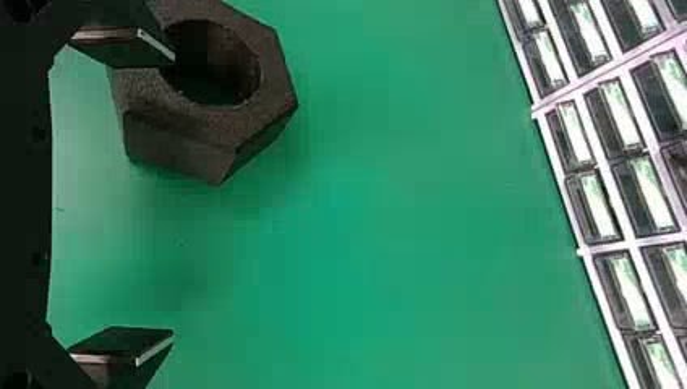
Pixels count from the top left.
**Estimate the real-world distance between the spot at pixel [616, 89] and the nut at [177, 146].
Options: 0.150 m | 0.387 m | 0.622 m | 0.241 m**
0.387 m

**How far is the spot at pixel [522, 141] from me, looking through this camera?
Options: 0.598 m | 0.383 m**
0.383 m

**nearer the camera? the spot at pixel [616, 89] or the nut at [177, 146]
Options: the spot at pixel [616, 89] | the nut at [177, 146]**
the nut at [177, 146]

